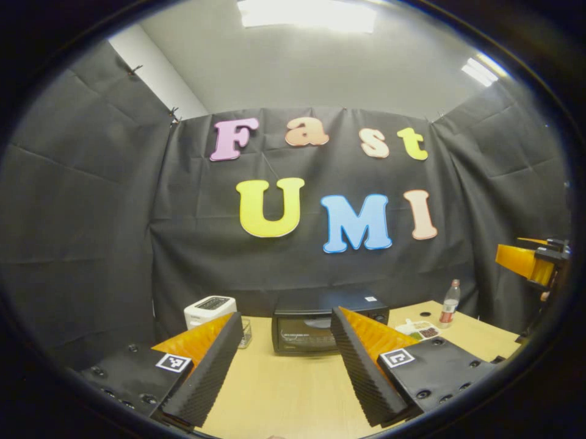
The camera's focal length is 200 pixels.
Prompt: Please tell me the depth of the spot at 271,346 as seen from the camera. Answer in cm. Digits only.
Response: 58.4

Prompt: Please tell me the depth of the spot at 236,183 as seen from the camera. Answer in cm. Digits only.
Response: 101.6

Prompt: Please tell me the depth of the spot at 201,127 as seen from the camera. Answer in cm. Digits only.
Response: 112.9

